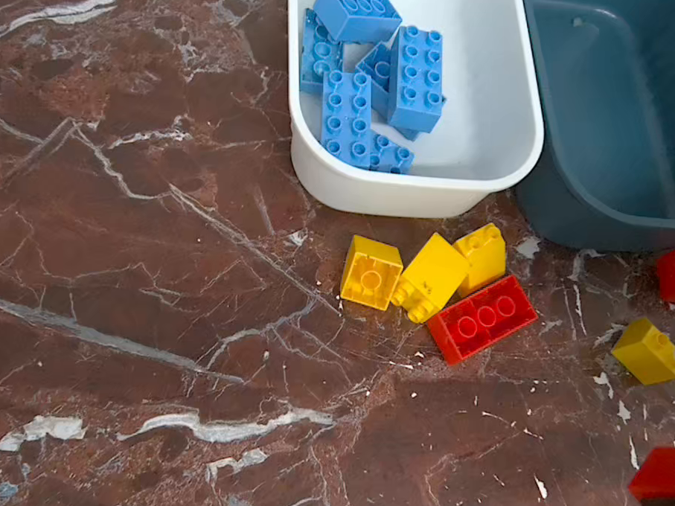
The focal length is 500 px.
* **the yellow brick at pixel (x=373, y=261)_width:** 3.5 centimetres
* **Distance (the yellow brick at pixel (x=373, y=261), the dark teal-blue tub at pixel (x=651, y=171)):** 26.4 centimetres
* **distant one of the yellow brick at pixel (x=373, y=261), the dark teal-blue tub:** The dark teal-blue tub
